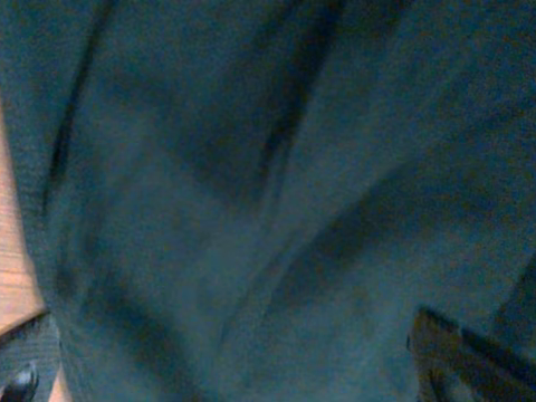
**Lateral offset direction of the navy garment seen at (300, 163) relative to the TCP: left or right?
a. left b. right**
b. right

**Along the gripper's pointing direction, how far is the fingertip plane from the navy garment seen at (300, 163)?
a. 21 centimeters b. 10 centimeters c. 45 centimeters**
b. 10 centimeters

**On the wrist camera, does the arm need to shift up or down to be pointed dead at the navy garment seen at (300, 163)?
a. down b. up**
b. up

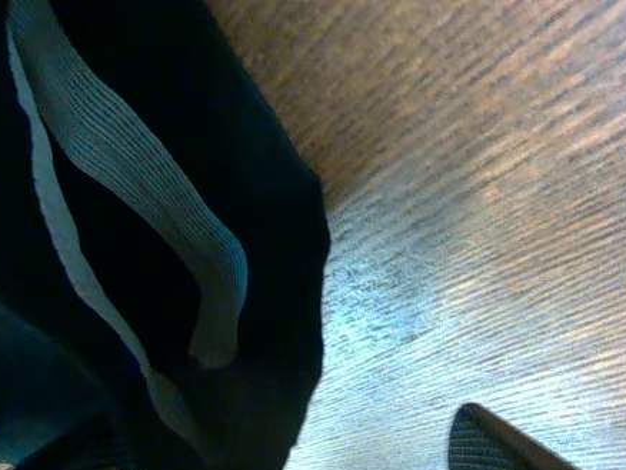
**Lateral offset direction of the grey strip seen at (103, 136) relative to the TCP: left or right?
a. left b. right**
a. left

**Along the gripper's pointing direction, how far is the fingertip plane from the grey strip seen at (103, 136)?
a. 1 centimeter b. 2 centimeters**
b. 2 centimeters

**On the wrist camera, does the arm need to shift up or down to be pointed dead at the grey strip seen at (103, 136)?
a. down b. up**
b. up

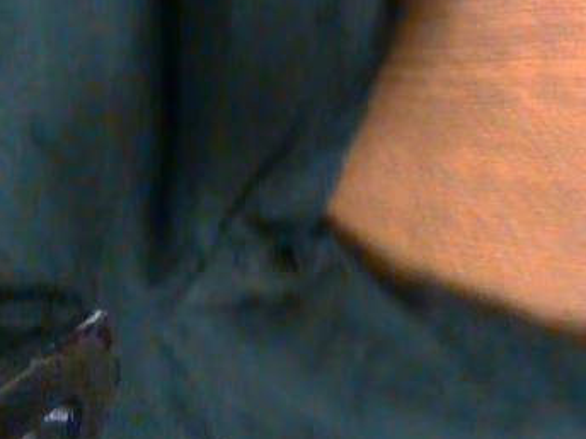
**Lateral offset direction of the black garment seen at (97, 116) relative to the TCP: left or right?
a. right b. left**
b. left

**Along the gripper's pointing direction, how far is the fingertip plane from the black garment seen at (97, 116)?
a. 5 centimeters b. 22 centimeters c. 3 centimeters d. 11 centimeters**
b. 22 centimeters

